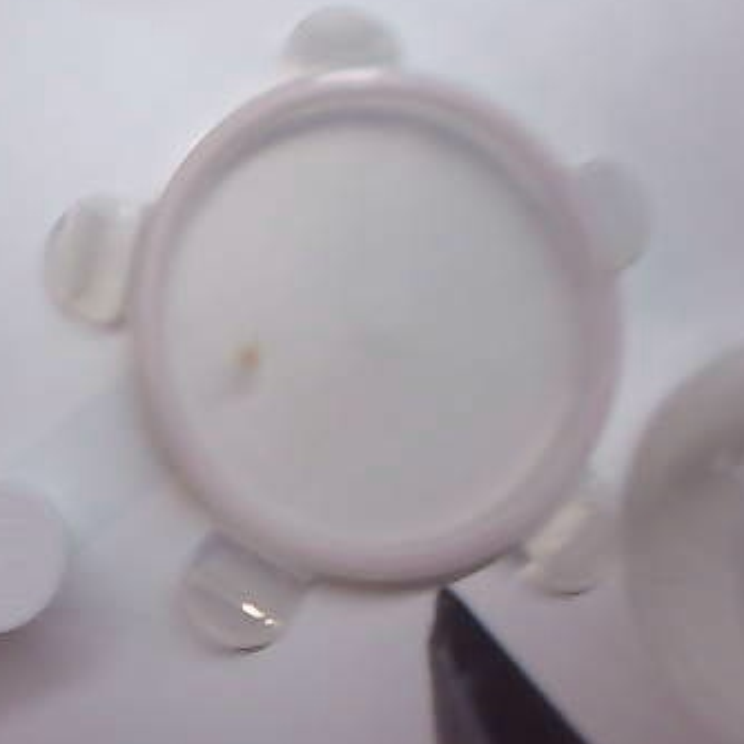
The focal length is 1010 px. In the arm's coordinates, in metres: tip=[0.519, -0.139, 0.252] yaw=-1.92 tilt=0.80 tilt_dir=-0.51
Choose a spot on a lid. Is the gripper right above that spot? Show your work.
Lid: at (373, 310)
Spot straight below the gripper: (89, 564)
Offset right in the image ≈ 0.085 m
Offset up in the image ≈ 0.078 m
Image right, in the arm's axes = (cos(yaw), sin(yaw)) = (cos(-1.92), sin(-1.92)) = (-0.342, -0.940)
Image up, in the arm's axes = (-sin(yaw), cos(yaw)) = (0.940, -0.342)
Move = offset right · image right + offset up · image up = 0.085 · (-0.342, -0.940) + 0.078 · (0.940, -0.342) = (0.044, -0.107) m
Goal = tip + move = (0.519, -0.139) + (0.044, -0.107) = (0.563, -0.246) m
Distance to move = √(0.044² + (-0.107)²) = 0.116 m
Lined up (within 0.02 m)? 0.116 ≥ 0.02, so no
